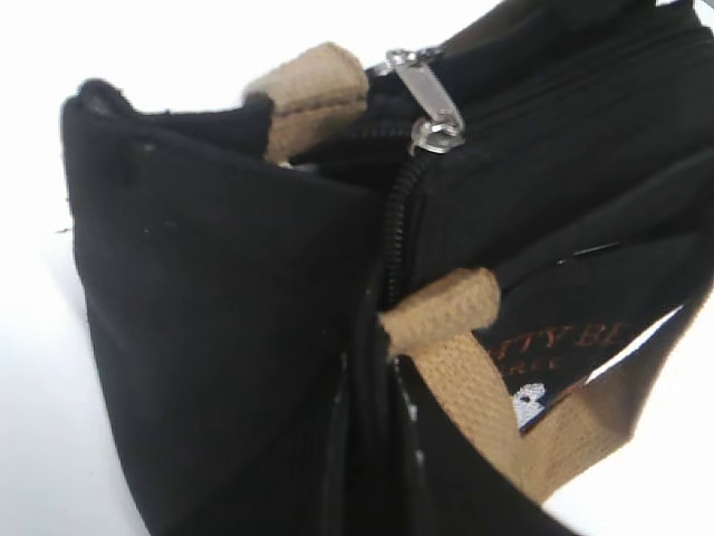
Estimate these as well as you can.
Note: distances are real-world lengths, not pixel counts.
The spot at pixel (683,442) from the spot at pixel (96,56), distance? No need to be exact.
38 centimetres
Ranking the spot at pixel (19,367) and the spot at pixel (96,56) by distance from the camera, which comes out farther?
the spot at pixel (96,56)
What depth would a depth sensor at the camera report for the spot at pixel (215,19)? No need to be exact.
35 centimetres
